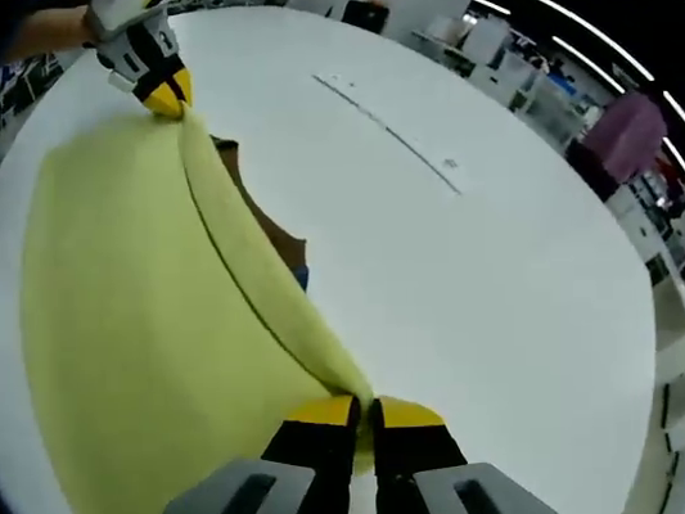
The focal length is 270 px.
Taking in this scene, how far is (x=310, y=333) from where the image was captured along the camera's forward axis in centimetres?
13.0

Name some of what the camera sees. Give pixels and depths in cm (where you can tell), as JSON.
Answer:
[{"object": "garment", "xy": [126, 325]}, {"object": "worktop", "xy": [473, 287], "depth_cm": 19.0}, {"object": "brown template", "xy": [270, 225]}]

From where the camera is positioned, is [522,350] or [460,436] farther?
[522,350]

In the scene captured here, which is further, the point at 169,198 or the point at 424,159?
the point at 424,159

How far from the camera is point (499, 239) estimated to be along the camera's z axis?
233 mm

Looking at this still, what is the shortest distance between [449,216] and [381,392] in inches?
6.47

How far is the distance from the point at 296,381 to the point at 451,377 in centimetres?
9.3

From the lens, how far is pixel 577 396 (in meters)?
0.151

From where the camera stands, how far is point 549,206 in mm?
320

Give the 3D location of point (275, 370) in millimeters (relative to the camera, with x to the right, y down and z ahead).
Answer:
(-33, 54, 121)

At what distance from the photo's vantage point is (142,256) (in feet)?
0.431

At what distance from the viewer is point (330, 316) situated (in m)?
0.152

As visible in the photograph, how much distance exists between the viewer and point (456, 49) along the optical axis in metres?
1.735

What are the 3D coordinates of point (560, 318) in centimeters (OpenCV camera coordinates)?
(21.1, 5.7, 19.8)

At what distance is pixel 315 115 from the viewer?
27.8cm

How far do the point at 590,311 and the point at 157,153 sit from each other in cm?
47.9

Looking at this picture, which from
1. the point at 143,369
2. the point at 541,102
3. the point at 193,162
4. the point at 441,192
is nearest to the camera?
the point at 143,369

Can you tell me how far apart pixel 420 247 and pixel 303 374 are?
4.99 inches
